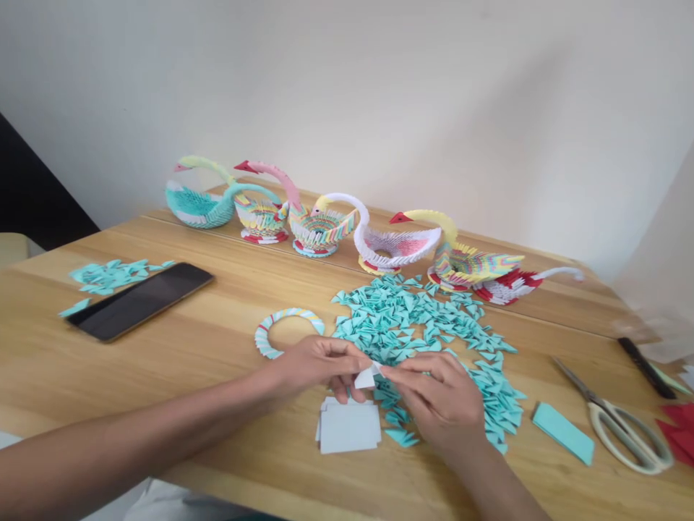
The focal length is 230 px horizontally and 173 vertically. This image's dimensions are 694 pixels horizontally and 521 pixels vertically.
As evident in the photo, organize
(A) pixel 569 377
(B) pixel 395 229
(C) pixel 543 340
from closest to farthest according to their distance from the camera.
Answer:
(A) pixel 569 377
(C) pixel 543 340
(B) pixel 395 229

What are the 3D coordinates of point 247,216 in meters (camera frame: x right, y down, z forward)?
(-0.197, -0.116, 0.451)

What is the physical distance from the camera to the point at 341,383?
9.72 inches

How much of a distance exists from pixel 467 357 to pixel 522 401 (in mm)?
91

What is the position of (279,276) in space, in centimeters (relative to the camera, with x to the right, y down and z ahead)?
(-12.7, 3.9, 43.2)

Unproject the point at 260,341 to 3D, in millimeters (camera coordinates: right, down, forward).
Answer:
(-120, 149, 317)

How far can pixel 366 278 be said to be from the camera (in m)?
0.47

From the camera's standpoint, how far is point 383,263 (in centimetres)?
43.8

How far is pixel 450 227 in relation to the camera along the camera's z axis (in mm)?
398

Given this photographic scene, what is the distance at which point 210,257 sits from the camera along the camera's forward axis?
44.6 centimetres

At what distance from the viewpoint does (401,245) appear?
0.49m

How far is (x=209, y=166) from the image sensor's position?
423 mm

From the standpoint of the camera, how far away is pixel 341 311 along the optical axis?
387mm

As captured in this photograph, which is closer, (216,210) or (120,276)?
(120,276)

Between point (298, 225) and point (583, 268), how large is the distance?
919 mm

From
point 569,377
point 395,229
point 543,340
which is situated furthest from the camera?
point 395,229

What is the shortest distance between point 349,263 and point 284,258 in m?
0.14

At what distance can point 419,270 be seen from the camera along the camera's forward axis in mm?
514

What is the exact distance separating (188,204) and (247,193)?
131mm

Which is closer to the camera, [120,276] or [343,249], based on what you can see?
[120,276]

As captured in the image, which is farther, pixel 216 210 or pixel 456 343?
pixel 216 210

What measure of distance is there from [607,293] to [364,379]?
30.19 inches

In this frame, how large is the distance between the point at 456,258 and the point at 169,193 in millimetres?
617
